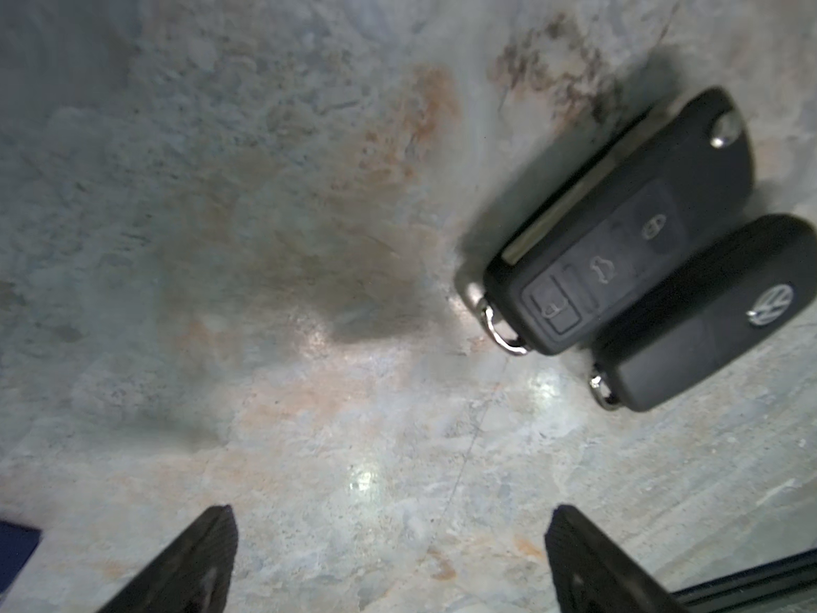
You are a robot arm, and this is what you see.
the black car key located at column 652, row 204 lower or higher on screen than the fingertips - higher
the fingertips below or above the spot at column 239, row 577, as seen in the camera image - above
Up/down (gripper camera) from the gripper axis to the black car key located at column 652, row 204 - up
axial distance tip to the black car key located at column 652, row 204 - 0.021 m
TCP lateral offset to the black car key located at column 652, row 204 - right 0.060 m
